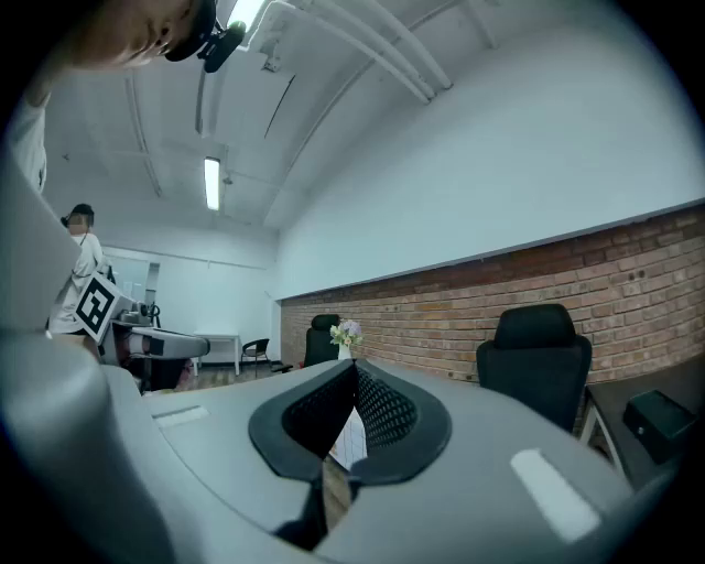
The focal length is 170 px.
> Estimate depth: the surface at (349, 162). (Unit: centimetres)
Looks like 166.7 cm.
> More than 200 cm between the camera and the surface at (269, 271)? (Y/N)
Y
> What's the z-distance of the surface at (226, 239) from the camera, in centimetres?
Roughly 306.1 cm.
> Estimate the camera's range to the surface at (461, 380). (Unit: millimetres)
The depth is 744 mm.
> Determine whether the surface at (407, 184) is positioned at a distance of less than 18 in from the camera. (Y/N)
N
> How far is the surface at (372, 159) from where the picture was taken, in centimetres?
I'd estimate 135.8 cm.
